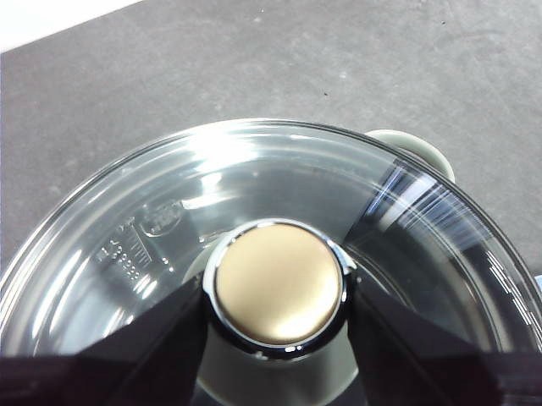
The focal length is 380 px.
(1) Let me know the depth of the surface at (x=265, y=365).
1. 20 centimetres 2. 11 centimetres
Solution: 2.
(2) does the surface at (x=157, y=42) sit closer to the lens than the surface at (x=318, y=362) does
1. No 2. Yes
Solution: 1.
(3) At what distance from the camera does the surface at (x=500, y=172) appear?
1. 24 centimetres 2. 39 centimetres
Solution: 2.
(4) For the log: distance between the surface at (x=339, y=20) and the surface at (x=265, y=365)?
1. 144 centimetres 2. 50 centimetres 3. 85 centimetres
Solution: 2.
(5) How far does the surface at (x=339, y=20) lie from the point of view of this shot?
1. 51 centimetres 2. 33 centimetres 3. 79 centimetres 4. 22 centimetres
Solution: 1.
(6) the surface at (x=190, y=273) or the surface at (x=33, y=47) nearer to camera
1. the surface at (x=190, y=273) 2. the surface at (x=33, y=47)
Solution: 1.
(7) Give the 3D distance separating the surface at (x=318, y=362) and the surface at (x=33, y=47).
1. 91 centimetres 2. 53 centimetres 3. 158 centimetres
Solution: 2.
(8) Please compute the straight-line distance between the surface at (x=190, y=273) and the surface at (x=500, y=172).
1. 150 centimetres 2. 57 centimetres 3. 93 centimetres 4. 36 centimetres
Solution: 4.
